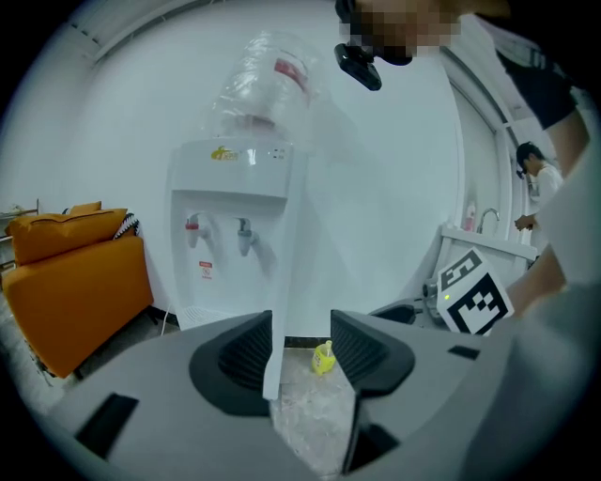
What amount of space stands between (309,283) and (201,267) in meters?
0.44

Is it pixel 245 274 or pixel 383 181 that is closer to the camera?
pixel 245 274

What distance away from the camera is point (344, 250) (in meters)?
0.60

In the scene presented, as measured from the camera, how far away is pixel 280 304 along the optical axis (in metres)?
0.28

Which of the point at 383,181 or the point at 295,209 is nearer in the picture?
the point at 295,209

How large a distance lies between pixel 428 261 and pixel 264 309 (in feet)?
2.93

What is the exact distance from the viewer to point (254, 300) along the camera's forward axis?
314 mm

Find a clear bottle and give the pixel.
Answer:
(263,85)

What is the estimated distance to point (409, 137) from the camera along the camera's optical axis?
50.8cm

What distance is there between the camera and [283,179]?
23.4 cm

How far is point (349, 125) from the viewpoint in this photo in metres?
0.48

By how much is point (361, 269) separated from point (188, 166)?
0.70 metres

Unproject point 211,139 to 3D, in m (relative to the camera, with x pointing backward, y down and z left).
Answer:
(-0.208, -0.193, 0.169)

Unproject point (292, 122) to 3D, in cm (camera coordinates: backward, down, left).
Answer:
(-36.9, -37.3, 2.8)

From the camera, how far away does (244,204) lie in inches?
10.67

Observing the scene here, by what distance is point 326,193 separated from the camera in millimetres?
541

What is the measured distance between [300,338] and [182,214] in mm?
772
